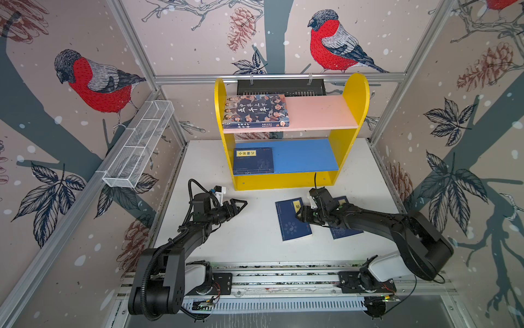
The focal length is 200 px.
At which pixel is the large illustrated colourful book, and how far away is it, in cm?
(241, 111), 73.1 cm
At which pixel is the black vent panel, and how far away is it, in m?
(316, 87), 0.929 m
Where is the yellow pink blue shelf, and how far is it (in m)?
(298, 163), 0.923 m
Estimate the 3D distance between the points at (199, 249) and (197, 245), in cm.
27.1
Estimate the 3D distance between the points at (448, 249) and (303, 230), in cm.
48.3
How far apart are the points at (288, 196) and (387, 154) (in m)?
0.623
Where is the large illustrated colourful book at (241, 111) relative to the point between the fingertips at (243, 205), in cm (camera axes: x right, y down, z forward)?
1.0, -38.0, -13.4
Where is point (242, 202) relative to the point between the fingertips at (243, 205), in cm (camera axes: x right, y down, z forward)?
0.1, -2.4, -3.8
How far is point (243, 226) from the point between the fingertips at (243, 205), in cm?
10.0
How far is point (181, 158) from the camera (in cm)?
121.8
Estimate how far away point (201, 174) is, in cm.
108.5
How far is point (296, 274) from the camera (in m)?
0.774
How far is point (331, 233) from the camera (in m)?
0.865
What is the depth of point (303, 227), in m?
0.870
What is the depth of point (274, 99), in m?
0.781
